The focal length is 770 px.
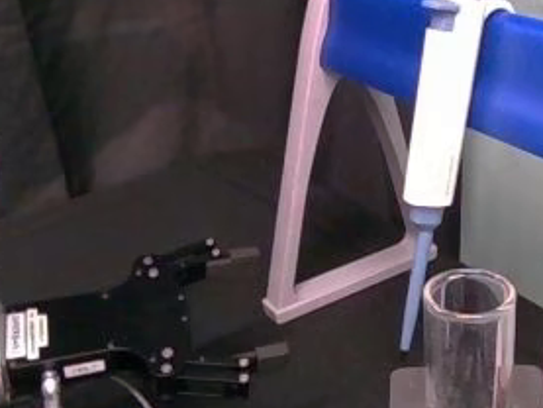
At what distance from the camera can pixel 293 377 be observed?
22.90 inches

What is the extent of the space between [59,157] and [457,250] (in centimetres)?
52.8

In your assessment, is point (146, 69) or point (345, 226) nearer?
point (345, 226)

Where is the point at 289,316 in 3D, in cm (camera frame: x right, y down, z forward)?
(1.7, 9.0, 63.8)

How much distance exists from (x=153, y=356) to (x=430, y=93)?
21.0 centimetres

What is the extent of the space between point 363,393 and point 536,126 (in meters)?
0.255

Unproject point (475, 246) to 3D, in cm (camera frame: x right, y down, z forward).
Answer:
(30.1, 6.3, 111.8)

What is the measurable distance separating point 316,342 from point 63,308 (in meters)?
0.215

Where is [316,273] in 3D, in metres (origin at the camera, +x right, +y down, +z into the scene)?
(0.042, 0.062, 0.700)

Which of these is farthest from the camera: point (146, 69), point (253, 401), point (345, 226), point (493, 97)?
point (146, 69)

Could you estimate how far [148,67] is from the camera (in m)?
0.874

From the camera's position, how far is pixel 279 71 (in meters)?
0.932

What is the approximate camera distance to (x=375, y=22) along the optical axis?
0.504m

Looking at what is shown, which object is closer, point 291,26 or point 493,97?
point 493,97

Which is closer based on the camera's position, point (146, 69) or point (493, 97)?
point (493, 97)

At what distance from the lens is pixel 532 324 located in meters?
0.601

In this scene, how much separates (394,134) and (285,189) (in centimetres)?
10.1

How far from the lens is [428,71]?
412 millimetres

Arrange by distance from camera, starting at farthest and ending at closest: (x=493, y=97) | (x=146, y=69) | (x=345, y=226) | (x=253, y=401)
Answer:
(x=146, y=69) > (x=345, y=226) > (x=253, y=401) > (x=493, y=97)

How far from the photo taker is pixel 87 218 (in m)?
0.839

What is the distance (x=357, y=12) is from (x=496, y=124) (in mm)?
153

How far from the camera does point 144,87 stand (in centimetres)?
88.1

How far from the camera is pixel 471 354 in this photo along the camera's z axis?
138 mm
